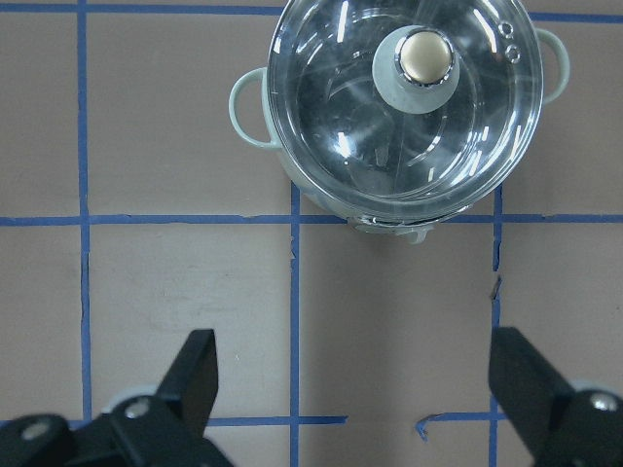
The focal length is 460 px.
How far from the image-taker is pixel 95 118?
50.9 cm

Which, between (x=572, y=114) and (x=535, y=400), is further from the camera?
(x=572, y=114)

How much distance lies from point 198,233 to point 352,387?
254 mm

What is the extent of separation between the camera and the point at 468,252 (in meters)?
0.535

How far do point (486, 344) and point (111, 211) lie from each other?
46.1cm

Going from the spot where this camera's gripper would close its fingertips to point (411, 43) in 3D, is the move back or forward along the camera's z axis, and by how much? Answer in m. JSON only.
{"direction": "forward", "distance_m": 0.172}

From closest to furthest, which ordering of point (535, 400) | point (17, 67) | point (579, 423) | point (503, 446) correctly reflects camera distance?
point (579, 423) → point (535, 400) → point (17, 67) → point (503, 446)

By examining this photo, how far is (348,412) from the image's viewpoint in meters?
0.535

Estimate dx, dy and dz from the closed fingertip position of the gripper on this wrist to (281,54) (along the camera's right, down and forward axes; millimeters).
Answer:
(-43, -189, 227)

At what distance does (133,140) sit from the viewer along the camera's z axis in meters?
0.512

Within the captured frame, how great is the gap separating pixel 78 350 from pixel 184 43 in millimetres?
369

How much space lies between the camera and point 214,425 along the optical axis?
529 mm

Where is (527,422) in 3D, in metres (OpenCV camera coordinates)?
(0.054, 0.050, 0.118)

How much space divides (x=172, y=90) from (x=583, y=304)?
1.775ft

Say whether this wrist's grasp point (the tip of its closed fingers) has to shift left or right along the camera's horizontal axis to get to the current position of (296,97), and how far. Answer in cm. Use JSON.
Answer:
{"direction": "left", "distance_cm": 3.2}

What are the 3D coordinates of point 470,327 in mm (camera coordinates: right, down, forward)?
(179, 113, 538)

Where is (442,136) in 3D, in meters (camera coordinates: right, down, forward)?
(0.129, -0.100, 0.477)

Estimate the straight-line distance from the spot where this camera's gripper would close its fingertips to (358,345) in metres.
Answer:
0.387

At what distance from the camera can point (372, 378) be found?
535 mm

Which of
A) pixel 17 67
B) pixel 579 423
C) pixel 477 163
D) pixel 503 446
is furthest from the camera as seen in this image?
pixel 503 446

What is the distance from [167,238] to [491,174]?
1.144 ft

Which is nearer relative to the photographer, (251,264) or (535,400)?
(535,400)

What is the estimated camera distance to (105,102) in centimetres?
50.9

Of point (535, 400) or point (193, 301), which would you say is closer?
point (535, 400)

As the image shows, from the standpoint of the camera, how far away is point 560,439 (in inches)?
3.29

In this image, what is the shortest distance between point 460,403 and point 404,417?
0.228 feet

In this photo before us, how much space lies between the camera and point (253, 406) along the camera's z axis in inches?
20.86
